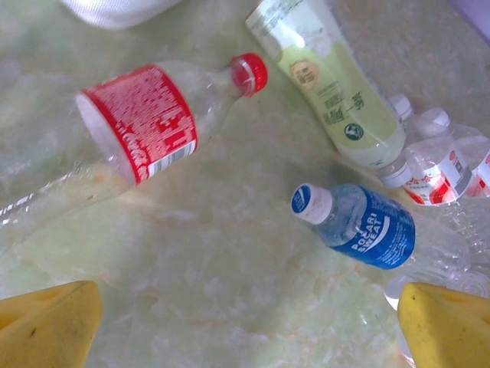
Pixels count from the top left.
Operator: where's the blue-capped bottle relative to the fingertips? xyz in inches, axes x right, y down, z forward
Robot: (3.6, 0.1, 5.9)
